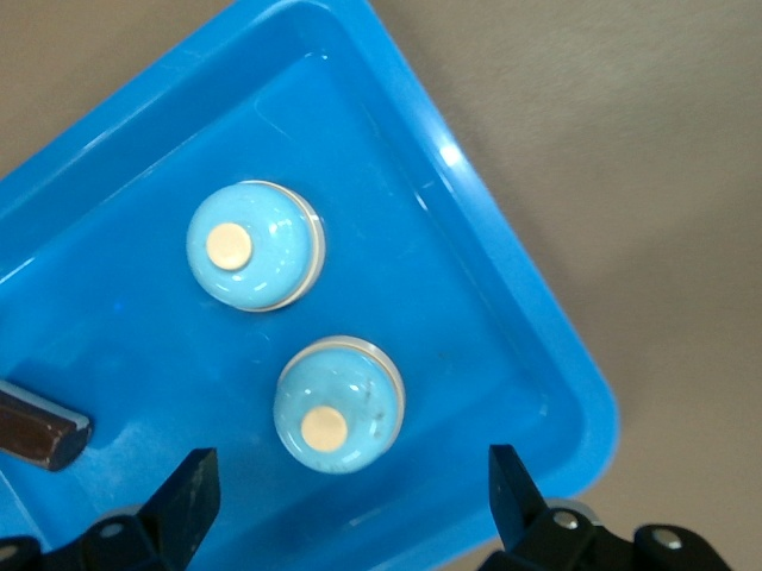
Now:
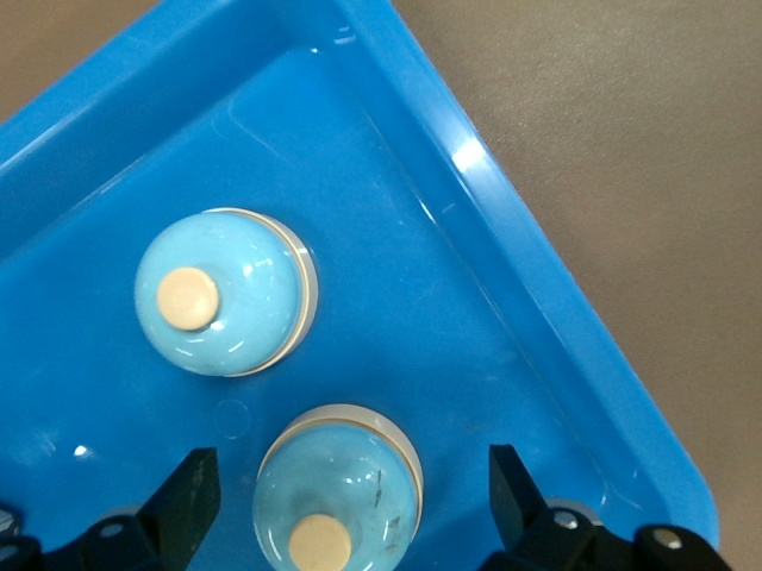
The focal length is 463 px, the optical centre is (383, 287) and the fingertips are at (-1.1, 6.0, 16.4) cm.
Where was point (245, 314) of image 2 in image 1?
[270, 262]
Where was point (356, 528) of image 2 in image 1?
[351, 417]
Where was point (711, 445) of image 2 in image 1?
[625, 372]
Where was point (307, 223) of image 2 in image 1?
[318, 194]
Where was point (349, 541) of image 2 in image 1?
[345, 426]
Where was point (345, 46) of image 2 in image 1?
[348, 56]
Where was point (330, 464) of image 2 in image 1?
[332, 374]
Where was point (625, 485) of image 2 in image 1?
[556, 399]
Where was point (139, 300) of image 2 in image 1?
[191, 247]
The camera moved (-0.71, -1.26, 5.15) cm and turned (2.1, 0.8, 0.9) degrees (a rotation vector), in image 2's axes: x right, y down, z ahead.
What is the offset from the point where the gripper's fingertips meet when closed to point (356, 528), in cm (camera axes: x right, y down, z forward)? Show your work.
Same point in image 1: (351, 417)
Lens distortion: small
With the camera's turn undone = (351, 417) rotated by (-2.1, -0.8, -0.9) degrees = (346, 436)
Disparity in y = 436 - 528 = -92 px
Pixels from centre = 436 - 287 = 149 px
Depth = (focal length × move down - pixels from centre × move ahead) / disparity = (463 × (-1.26) - 149 × 5.15) / (-92) = (-583.38 - 767.35) / (-92) = -1350.73 / (-92) = 14.7 cm
Right of the camera ≈ -0.9 cm
Down from the camera ≈ 7.8 cm
Offset = (right, down, depth) - fingertips = (-0.9, 7.8, 14.7) - (-1.1, 6.0, 16.4) = (0.2, 1.8, -1.7) cm
Between the fingers? maybe
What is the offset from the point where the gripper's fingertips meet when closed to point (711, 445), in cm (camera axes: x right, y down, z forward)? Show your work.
Same point in image 1: (625, 372)
Lens distortion: small
With the camera's turn undone = (625, 372) rotated by (-2.1, -0.8, -0.9) degrees = (620, 385)
Disparity in x = 620 - 711 = -91 px
Pixels from centre = 620 - 383 = 237 px
Depth = (focal length × move right - pixels from centre × move ahead) / disparity = (463 × (-0.71) - 237 × 5.15) / (-91) = (-328.73 - 1220.55) / (-91) = -1549.28 / (-91) = 17.0 cm
Right of the camera ≈ 12.2 cm
Down from the camera ≈ 5.9 cm
Offset = (right, down, depth) - fingertips = (12.2, 5.9, 17.0) - (-1.1, 6.0, 16.4) = (13.3, -0.1, 0.6) cm
Between the fingers? no
